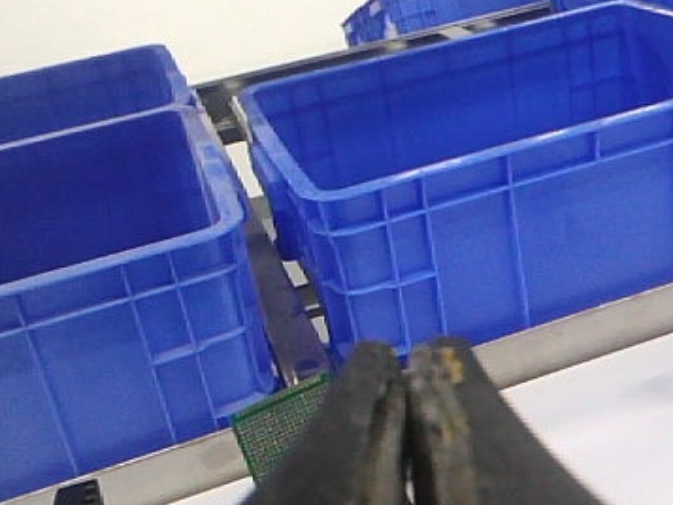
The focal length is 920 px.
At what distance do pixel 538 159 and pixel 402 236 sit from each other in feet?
0.362

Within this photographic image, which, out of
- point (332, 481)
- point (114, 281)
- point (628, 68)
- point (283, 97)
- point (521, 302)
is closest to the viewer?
point (332, 481)

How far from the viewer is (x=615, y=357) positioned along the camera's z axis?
690 millimetres

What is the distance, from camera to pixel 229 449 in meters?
0.654

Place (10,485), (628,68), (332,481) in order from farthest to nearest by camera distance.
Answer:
(628,68)
(10,485)
(332,481)

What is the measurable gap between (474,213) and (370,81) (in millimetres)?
306

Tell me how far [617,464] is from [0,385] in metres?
0.385

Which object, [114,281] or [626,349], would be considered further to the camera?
[626,349]

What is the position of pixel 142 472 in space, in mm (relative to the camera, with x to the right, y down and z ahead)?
(-129, 146, 645)

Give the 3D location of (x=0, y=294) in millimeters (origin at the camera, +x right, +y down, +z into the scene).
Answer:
(-200, 24, 576)

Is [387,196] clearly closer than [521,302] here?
Yes

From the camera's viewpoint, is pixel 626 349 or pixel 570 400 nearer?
pixel 570 400

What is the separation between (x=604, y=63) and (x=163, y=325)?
1.908ft

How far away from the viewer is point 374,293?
0.650 m

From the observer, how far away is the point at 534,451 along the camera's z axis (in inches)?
3.61

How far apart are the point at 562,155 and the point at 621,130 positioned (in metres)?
0.048

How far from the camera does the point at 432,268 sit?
0.652 m

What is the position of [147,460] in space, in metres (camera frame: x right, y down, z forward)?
(-0.125, 0.138, 0.643)

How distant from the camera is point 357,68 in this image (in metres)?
0.901

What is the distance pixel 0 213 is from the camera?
2.867 ft

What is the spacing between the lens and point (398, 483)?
106 mm

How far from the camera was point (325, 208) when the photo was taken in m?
0.611

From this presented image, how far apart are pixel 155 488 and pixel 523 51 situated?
1.841 feet
